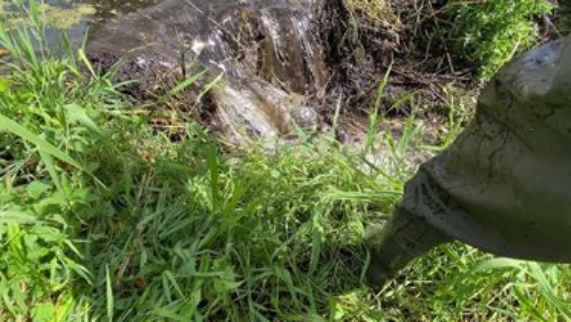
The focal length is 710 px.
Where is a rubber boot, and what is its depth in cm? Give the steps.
Pixel: (398, 246)
Edges: (366, 273), (426, 223)
Size in pixels = sqrt((426 - 366)^2 + (273 - 223)^2) = 78 px
True size: about 20.0 cm
Depth = focal length * true size / size in pixels = 710 * 20.0 / 78 = 182.1 cm
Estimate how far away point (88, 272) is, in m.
1.807
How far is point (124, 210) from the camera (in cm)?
194.2
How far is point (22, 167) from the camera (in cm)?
197.7
